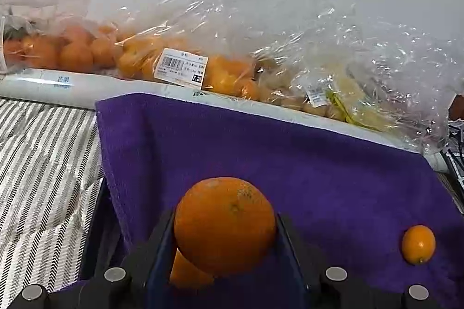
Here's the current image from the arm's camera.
Operator: Suppose wrapping paper unrolled sideways across the frame reached the pale paper roll first and the small oval kumquat-like fruit seen at (x=418, y=244) second. Which edge, right or left, did it start at?
a. left
b. right
Robot: a. left
Operator: Looking from the bottom of the picture upward, is the pale paper roll seen earlier than the small oval kumquat-like fruit seen at (x=418, y=244)?
a. no
b. yes
Robot: a. no
Operator: If the camera photo were rotated 360 degrees, which side of the pale paper roll would the large round orange seen at (x=224, y=225) appear on: right or left?
a. left
b. right
Robot: b. right
Operator: In a y-up frame laid over the photo, is the y component of the offset vector from the small oval kumquat-like fruit seen at (x=418, y=244) toward the pale paper roll positive or negative?
a. positive
b. negative
Robot: a. positive
Operator: A guess about which side of the smaller orange seen at (x=189, y=274) the small oval kumquat-like fruit seen at (x=418, y=244) is on turned out incorrect. Which side was guessed, left or right?
a. left
b. right
Robot: a. left
Operator: For an observer way out past the pale paper roll and the smaller orange seen at (x=189, y=274), facing the camera, which would be the background object, the smaller orange seen at (x=189, y=274) or the pale paper roll?
a. the pale paper roll
b. the smaller orange
Robot: b. the smaller orange
